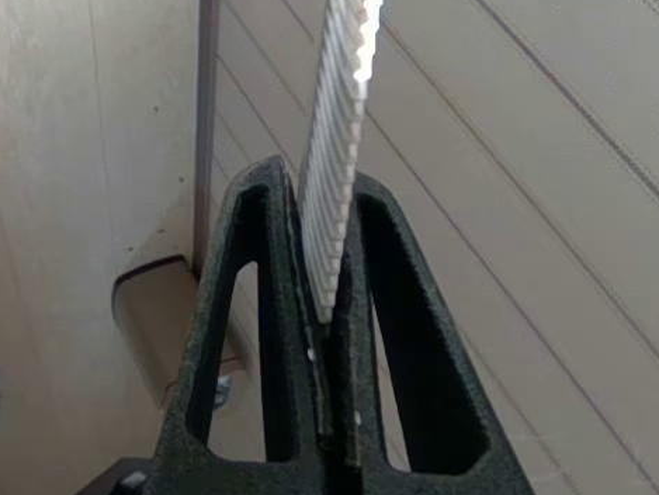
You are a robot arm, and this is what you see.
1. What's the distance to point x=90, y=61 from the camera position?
128.2 centimeters
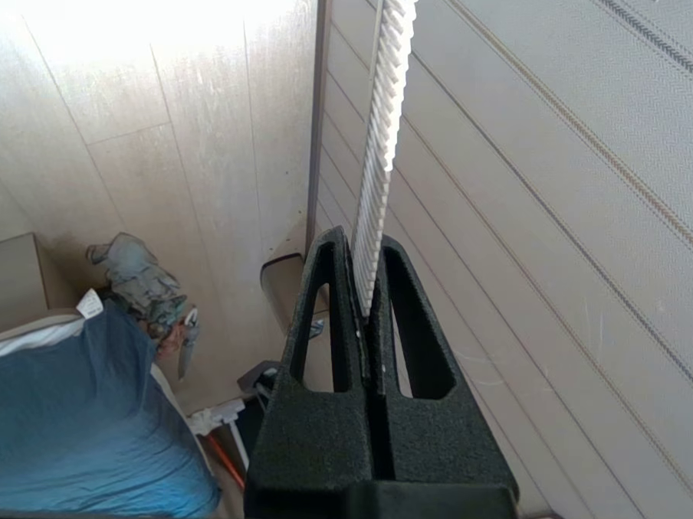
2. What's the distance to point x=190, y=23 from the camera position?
96.3 centimeters
